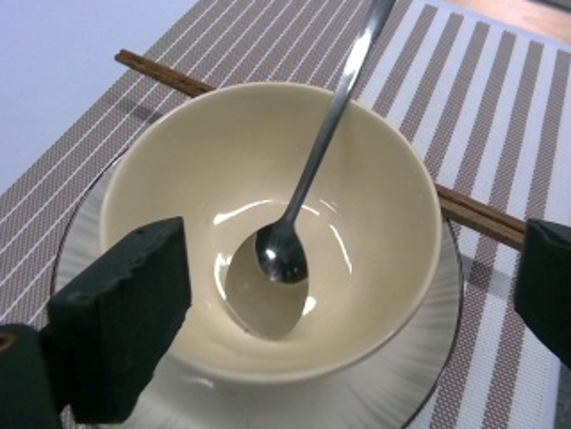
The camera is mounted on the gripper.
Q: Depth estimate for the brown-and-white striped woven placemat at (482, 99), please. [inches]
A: 10.5 in
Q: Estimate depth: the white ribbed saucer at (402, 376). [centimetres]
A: 16.4 cm
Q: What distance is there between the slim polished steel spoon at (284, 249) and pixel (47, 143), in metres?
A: 0.167 m
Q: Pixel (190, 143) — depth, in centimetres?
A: 17.5 cm
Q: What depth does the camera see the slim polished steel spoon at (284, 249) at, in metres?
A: 0.178 m
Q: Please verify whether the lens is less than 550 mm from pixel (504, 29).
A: Yes
